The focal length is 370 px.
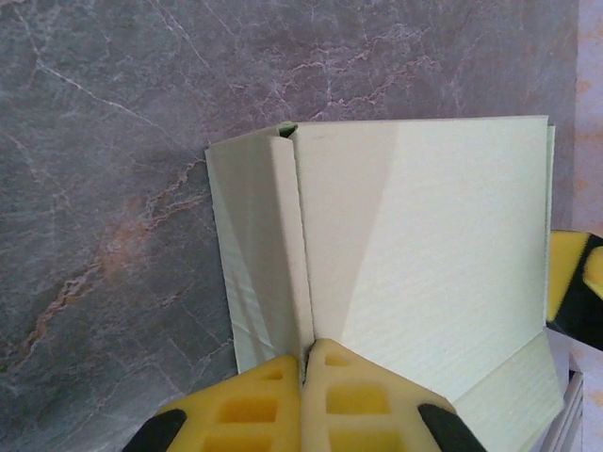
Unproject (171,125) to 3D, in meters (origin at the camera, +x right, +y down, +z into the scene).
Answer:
(-0.035, -0.028, 0.104)

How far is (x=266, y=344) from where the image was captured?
0.337 ft

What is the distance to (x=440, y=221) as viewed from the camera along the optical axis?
0.121m

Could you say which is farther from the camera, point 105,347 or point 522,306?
point 522,306

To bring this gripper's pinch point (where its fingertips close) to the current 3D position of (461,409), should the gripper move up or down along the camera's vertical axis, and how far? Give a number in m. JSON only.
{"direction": "down", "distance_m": 0.035}

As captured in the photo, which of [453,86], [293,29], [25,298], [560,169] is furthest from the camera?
[560,169]

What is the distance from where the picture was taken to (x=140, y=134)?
98mm

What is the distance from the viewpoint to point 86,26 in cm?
8.8

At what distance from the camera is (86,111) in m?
0.089

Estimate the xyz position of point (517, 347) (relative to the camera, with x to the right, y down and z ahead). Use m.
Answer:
(0.102, 0.056, 0.169)

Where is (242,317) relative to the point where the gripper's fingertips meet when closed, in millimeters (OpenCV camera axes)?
(-18, -7, 19)

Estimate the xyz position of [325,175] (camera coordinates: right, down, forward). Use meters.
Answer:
(0.007, -0.012, 0.089)

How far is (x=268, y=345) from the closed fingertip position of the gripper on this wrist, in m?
0.013

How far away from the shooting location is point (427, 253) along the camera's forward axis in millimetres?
119

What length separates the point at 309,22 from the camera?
0.138 m

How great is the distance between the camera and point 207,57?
110 mm

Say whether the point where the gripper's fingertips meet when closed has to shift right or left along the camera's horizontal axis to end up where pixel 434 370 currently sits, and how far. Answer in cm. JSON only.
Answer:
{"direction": "right", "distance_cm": 4.7}

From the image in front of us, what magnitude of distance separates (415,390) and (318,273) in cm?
3.4

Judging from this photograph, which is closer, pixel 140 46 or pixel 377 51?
pixel 140 46

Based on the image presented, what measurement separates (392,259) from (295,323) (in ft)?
0.122

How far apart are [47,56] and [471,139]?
0.127 meters

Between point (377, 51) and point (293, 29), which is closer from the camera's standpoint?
point (293, 29)

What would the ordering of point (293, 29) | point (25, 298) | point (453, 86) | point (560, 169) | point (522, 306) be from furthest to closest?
point (560, 169) → point (453, 86) → point (522, 306) → point (293, 29) → point (25, 298)

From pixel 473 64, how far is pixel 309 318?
9.00 inches

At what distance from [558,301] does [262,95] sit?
8.41 inches

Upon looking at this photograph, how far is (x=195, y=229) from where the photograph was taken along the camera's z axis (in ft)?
0.365
